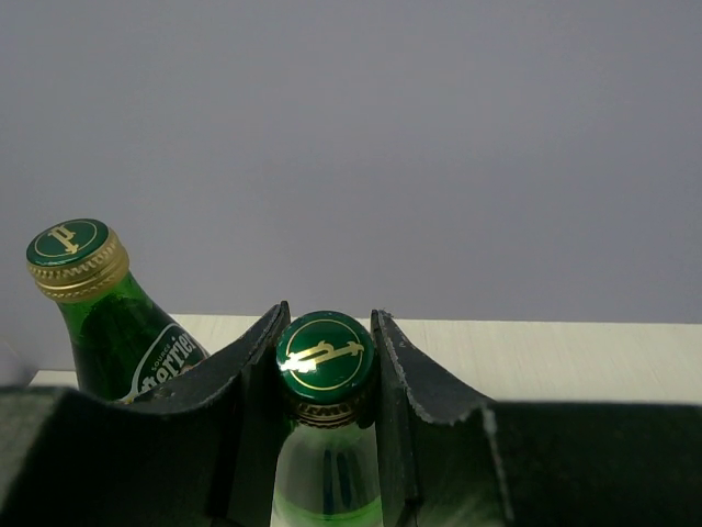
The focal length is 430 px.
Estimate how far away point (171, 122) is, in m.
0.419
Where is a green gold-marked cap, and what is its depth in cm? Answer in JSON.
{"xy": [325, 351], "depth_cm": 11.2}
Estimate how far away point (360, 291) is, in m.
0.569
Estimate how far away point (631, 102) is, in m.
0.391
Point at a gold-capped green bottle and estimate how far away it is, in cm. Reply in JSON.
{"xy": [129, 346], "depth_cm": 16.2}
